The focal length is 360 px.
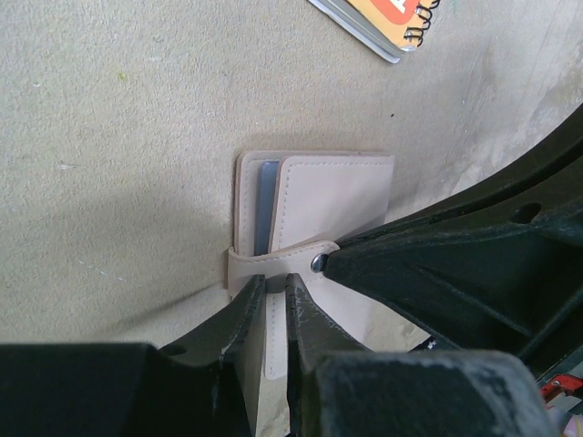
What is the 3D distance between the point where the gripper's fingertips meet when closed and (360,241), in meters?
0.041

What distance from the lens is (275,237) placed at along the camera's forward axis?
0.470ft

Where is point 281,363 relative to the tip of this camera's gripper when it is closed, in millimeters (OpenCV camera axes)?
(1, 44, 24)

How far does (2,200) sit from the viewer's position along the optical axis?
0.344 ft

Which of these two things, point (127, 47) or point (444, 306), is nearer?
point (127, 47)

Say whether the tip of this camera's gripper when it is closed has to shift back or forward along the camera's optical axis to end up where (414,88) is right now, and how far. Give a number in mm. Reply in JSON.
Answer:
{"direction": "forward", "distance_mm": 39}

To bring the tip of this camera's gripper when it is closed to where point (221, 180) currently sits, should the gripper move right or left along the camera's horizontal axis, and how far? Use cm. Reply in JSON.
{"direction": "left", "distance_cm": 2.2}

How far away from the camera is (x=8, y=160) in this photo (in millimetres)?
103

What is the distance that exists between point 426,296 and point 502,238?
0.038 metres

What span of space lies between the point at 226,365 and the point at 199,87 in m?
0.101

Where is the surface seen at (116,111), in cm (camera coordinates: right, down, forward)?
(-5.9, -3.6, 11.4)

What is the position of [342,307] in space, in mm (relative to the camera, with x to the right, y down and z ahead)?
(24, 44, 183)

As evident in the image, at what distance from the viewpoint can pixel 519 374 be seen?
3.3 centimetres

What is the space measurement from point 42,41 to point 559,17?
1.016ft

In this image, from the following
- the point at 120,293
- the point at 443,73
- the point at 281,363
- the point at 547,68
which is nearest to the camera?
the point at 120,293

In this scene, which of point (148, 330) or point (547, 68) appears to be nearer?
point (148, 330)

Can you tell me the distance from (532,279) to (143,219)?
0.140 metres

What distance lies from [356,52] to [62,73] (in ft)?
0.383

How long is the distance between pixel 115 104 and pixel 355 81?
0.104 meters

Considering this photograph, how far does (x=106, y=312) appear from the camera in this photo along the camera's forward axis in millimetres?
132

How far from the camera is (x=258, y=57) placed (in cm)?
13.5

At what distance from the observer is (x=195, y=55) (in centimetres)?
12.3

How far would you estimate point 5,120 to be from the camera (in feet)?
0.328

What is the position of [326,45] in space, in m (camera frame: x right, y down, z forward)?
(0.013, -0.075, 0.150)

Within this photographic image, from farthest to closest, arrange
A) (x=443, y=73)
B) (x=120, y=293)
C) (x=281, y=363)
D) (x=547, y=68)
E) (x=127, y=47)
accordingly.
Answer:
(x=547, y=68), (x=443, y=73), (x=281, y=363), (x=120, y=293), (x=127, y=47)

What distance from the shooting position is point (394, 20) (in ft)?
0.498

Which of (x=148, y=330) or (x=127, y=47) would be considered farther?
(x=148, y=330)
